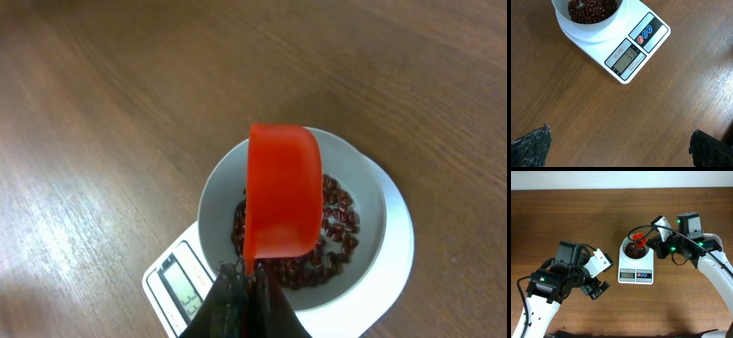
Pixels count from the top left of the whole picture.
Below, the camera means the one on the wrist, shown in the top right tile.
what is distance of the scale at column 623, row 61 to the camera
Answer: 29.6 cm
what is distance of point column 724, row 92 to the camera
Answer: 31.0 cm
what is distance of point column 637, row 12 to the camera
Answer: 30.5 cm
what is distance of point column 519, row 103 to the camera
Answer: 30.2 cm
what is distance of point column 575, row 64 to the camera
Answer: 31.3 cm
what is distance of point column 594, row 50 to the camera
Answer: 29.2 cm
